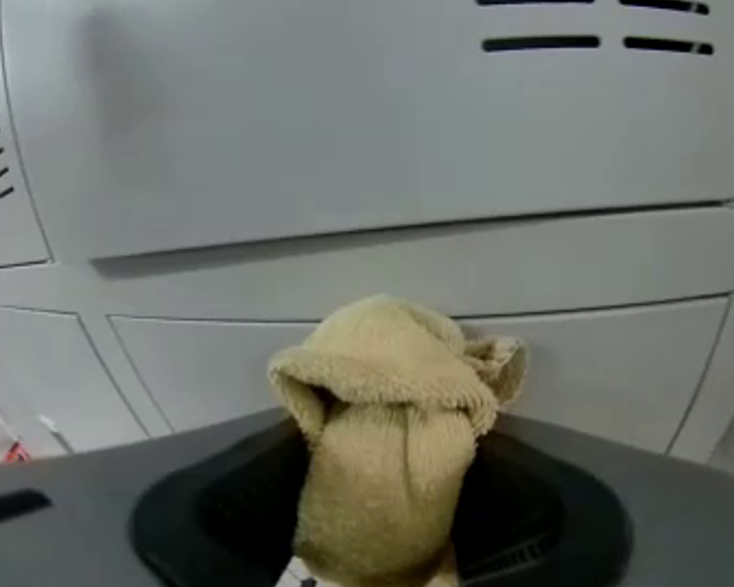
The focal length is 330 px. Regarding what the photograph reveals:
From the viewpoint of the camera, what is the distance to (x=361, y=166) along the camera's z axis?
82mm

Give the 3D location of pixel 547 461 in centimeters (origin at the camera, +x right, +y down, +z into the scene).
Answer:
(3.8, 3.7, 6.2)

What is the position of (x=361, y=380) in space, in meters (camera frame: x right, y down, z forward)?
(-0.001, 0.021, 0.078)

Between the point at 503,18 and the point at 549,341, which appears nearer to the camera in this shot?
the point at 503,18

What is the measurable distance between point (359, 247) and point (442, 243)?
0.082 feet

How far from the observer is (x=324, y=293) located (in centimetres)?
11.0

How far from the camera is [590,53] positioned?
56mm

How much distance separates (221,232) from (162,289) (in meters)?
0.05

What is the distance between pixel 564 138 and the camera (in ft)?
0.22

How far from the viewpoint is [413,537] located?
0.273ft

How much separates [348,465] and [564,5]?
0.12 metres

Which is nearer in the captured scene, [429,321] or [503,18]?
[503,18]

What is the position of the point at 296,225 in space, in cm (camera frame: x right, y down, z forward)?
(-2.1, -1.9, 9.3)

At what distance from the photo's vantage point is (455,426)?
0.08 meters

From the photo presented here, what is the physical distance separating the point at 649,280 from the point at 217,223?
0.446 ft

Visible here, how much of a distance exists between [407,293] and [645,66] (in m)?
0.09

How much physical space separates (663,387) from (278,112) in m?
0.16

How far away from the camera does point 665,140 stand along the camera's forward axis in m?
0.06

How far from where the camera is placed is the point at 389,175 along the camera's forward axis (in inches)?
3.21

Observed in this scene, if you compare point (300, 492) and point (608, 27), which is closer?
point (608, 27)

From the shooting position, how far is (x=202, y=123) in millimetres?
83
